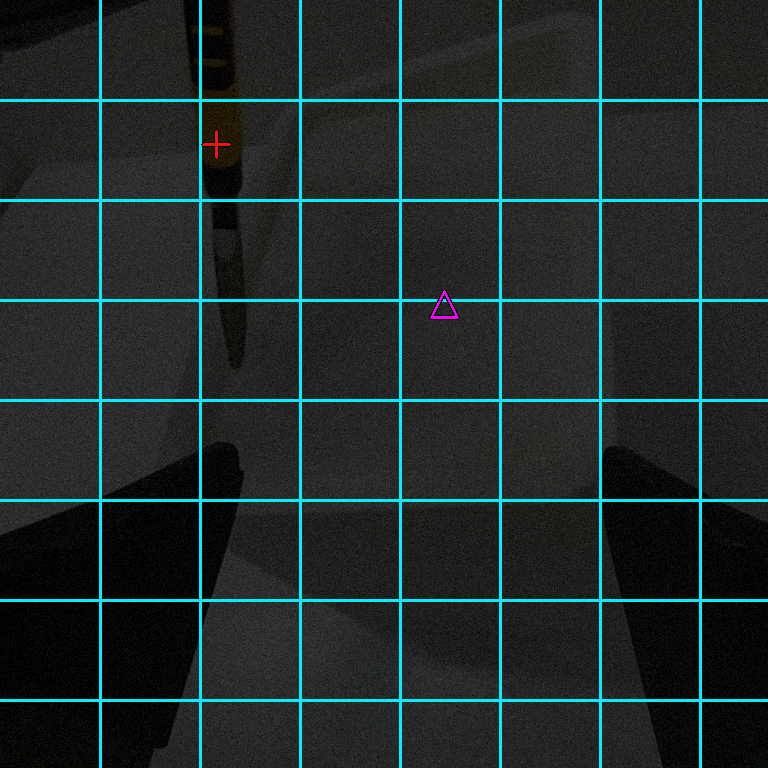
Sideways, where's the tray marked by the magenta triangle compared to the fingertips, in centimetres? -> It's 0.6 cm to the right.
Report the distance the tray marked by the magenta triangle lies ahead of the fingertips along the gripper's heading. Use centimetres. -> Estimated 13.0 cm.
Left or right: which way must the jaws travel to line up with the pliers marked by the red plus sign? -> Left, I think.
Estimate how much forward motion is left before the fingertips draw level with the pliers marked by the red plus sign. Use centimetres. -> 10.6 cm.
